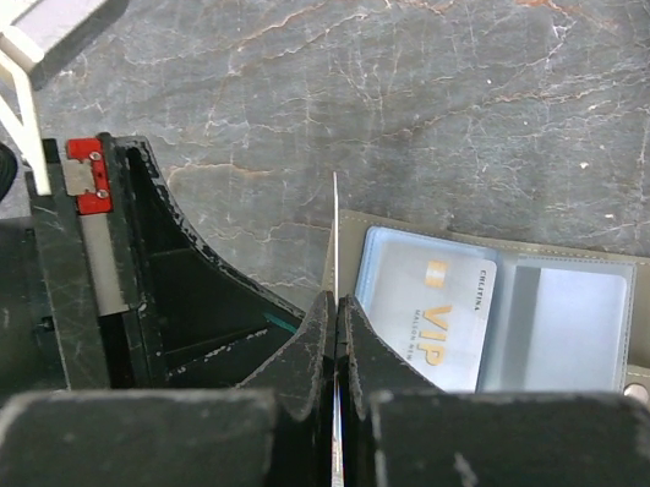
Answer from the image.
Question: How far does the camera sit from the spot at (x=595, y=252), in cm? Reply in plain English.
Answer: The range from the camera to the spot at (x=595, y=252) is 20.9 centimeters.

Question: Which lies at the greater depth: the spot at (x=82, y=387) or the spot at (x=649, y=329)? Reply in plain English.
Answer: Seen from the camera, of the spot at (x=82, y=387) and the spot at (x=649, y=329) the further one is the spot at (x=649, y=329).

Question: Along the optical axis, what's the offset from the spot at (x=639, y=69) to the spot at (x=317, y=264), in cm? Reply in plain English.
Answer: The front-to-back separation from the spot at (x=639, y=69) back to the spot at (x=317, y=264) is 6.0 centimeters.

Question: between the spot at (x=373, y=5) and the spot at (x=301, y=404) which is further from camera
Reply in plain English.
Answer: Ranking the spot at (x=373, y=5) and the spot at (x=301, y=404) by depth, the farther comes out as the spot at (x=373, y=5).

